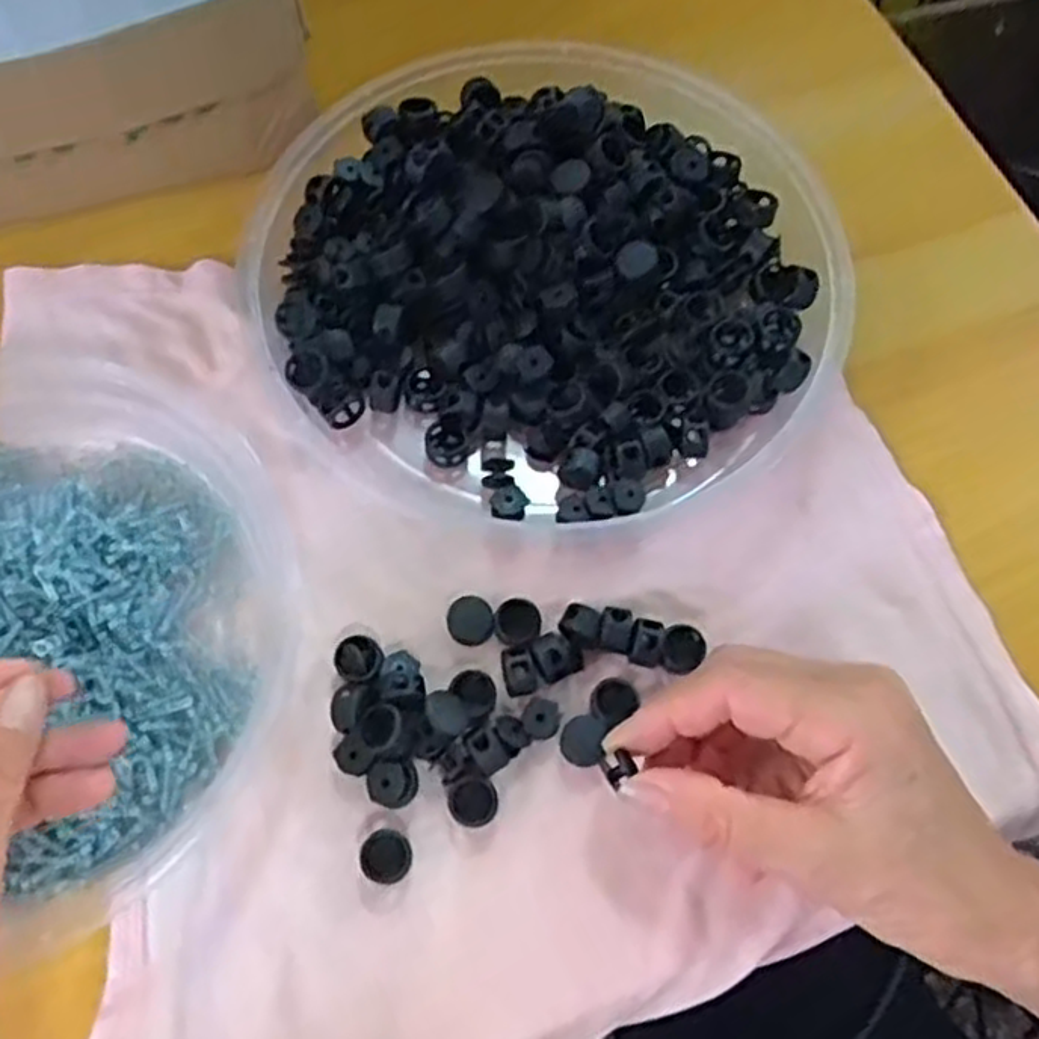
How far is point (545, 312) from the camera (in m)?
0.370
